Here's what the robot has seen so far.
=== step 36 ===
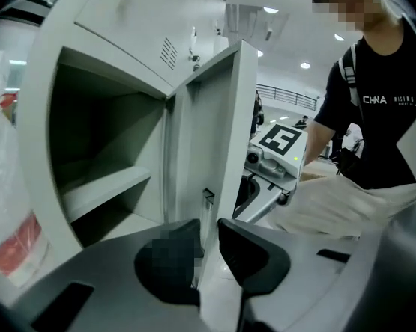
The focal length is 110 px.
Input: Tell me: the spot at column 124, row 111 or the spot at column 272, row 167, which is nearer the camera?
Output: the spot at column 272, row 167
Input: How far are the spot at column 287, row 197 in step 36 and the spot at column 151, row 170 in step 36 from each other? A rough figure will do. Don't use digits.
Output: fourteen inches
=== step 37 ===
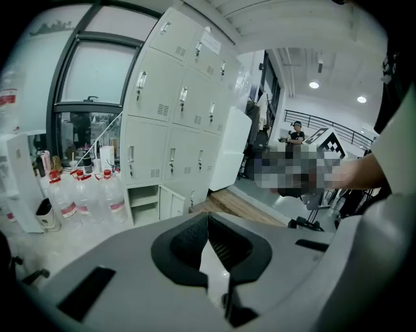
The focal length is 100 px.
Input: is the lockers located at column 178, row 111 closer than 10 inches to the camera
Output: no
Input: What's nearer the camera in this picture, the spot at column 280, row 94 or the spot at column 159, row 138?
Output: the spot at column 159, row 138
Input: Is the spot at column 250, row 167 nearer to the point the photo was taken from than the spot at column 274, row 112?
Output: yes
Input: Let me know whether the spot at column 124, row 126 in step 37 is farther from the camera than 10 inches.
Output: yes
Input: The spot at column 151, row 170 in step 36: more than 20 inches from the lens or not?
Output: no
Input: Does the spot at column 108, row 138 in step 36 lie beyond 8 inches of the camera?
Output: yes
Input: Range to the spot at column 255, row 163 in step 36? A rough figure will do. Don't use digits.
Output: seven inches
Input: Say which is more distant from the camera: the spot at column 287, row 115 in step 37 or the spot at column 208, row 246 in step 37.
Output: the spot at column 287, row 115 in step 37
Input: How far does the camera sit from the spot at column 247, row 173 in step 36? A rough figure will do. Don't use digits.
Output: seven inches
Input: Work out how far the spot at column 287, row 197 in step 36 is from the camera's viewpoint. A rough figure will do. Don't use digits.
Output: six inches
